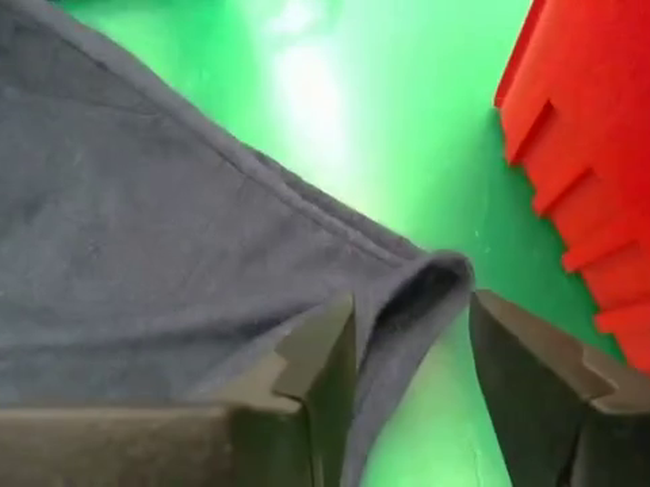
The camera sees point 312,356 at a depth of 0.073 m.
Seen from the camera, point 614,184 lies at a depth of 0.148 m.
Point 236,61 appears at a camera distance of 0.260 m.
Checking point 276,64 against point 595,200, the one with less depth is point 595,200.
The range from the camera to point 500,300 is 0.094 m.
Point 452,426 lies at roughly 0.193 m from the camera.
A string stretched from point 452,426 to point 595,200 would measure 0.115 m.
